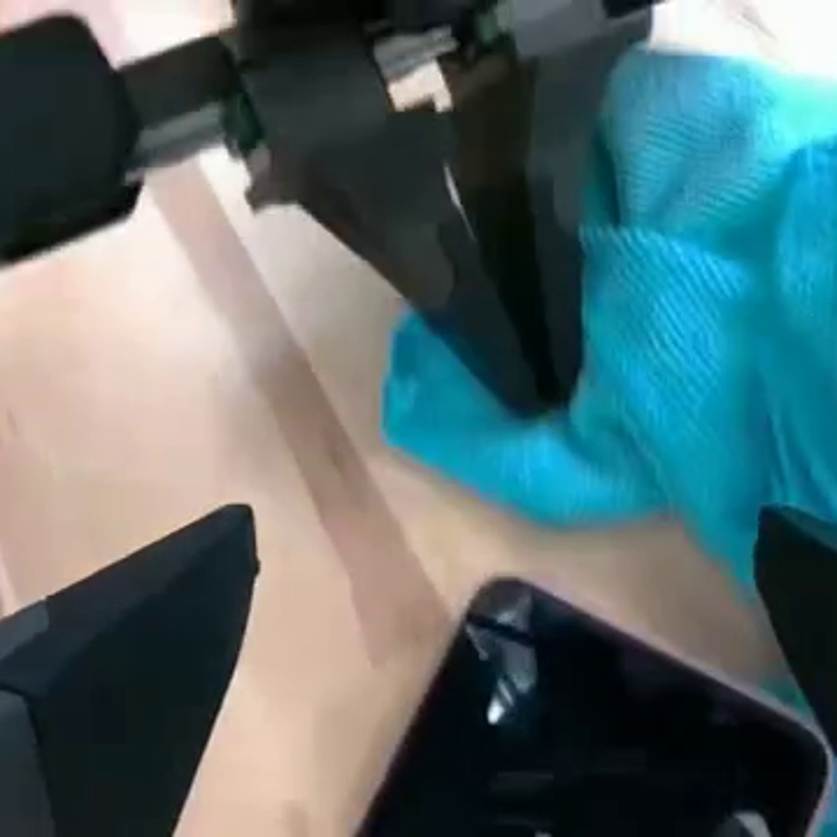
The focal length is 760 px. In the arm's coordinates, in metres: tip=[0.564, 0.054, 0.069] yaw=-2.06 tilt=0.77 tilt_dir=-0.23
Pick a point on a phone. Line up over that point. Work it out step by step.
Phone: at (582, 740)
Where the gripper would land: (573, 605)
Offset right in the picture ≈ 0.001 m
Offset up in the picture ≈ -0.027 m
Picture right, in the arm's axes = (cos(yaw), sin(yaw)) = (cos(-2.06), sin(-2.06)) = (-0.470, -0.883)
Picture up, in the arm's axes = (-sin(yaw), cos(yaw)) = (0.883, -0.470)
Move = offset right × picture right + offset up × picture up = 0.001 × (-0.470, -0.883) + (-0.027) × (0.883, -0.470) = (-0.024, 0.012) m
Goal = tip + move = (0.564, 0.054) + (-0.024, 0.012) = (0.540, 0.066) m
Distance to move = √((-0.024)² + 0.012²) = 0.027 m
Lined up to begin with (within 0.02 m)? 0.027 ≥ 0.02, so no
